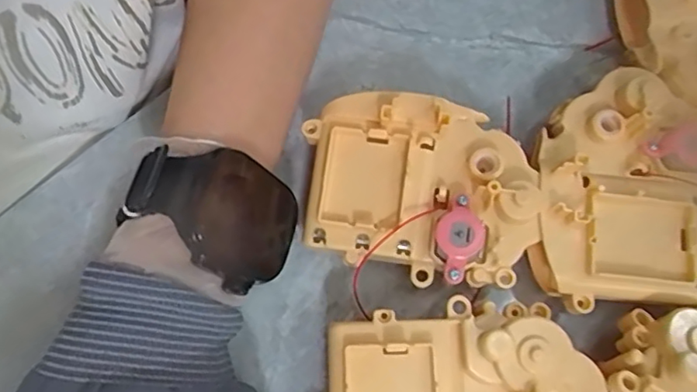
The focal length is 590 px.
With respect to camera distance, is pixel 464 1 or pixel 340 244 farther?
pixel 464 1

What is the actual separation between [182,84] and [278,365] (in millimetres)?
120

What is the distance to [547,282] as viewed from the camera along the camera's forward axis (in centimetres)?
24.3

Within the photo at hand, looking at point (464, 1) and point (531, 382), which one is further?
point (464, 1)

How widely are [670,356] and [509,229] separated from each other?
0.236 ft

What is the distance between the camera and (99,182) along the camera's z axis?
26.6cm

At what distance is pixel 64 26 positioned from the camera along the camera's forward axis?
22.9 cm

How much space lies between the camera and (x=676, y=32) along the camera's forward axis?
0.26 meters

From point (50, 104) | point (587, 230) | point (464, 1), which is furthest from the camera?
point (464, 1)

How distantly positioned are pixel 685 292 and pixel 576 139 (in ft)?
0.24

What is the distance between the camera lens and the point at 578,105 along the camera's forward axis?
0.819 feet

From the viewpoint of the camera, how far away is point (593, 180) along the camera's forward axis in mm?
241

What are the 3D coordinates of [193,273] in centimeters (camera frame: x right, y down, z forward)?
(-5.4, 2.7, 20.8)

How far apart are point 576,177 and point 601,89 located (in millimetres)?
42

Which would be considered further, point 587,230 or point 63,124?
point 63,124

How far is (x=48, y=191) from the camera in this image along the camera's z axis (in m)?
0.27

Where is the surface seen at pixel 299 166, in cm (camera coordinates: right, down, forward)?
(-2.2, -1.3, 27.1)

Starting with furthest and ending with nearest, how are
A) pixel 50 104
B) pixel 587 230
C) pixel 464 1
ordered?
pixel 464 1, pixel 50 104, pixel 587 230

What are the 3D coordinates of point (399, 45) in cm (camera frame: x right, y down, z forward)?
(2.5, -7.3, 29.0)

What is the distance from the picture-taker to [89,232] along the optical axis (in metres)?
0.26

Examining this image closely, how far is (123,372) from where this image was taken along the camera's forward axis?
7.48 inches

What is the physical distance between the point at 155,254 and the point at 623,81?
19.9 cm

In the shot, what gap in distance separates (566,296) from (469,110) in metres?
0.08
